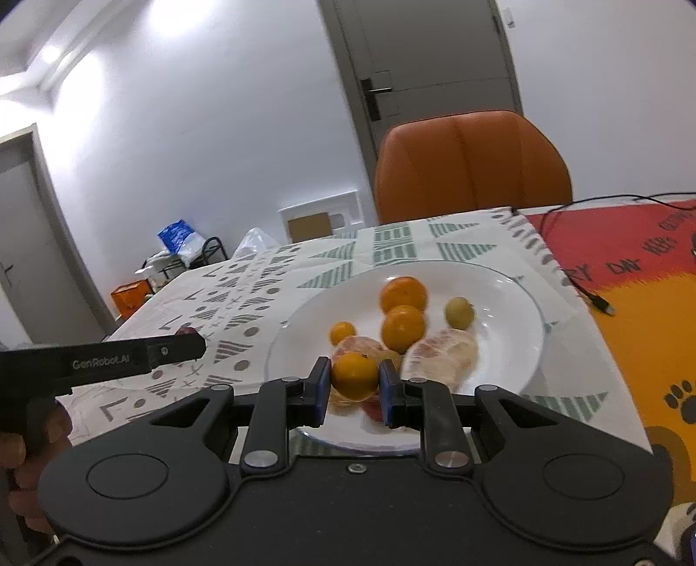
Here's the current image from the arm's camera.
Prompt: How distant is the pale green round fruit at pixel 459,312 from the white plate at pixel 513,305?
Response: 44 millimetres

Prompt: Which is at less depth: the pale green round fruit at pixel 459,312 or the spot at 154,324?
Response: the pale green round fruit at pixel 459,312

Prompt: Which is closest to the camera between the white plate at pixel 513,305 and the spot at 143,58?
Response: the white plate at pixel 513,305

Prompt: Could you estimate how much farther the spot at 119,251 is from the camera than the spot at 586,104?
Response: 1292 millimetres

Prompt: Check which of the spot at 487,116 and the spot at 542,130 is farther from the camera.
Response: the spot at 542,130

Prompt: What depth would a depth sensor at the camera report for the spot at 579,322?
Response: 210 millimetres

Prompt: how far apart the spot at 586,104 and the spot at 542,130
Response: 449 millimetres

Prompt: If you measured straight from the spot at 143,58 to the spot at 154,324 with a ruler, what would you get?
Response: 2033 millimetres

